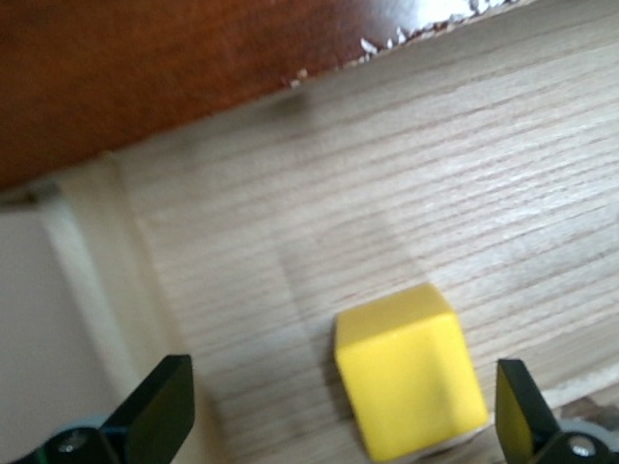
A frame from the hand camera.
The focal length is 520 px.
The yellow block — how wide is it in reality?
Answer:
5 centimeters
